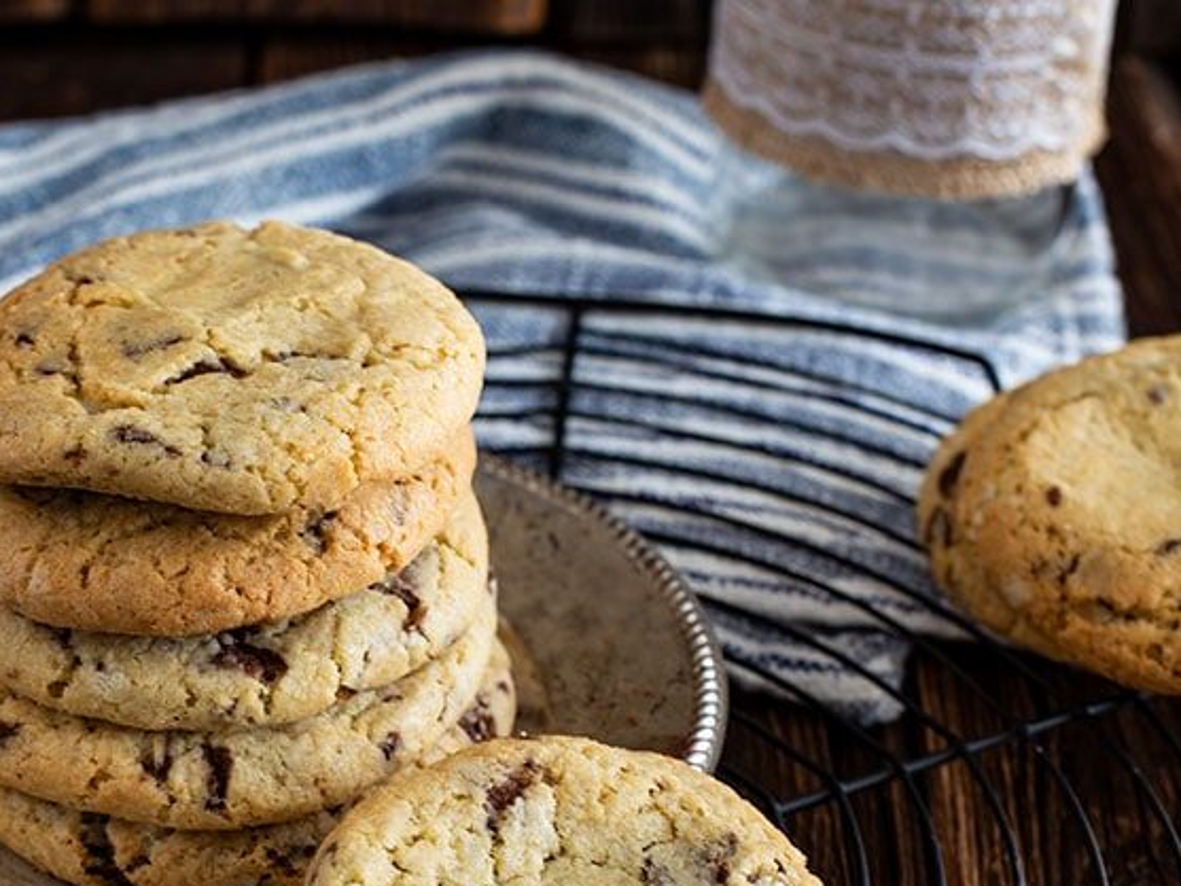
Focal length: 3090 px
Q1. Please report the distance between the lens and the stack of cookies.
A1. Around 17.7 inches.

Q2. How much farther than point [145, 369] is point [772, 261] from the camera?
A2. Around 9.0 inches.

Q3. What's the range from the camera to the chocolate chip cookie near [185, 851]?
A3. Around 18.6 inches.

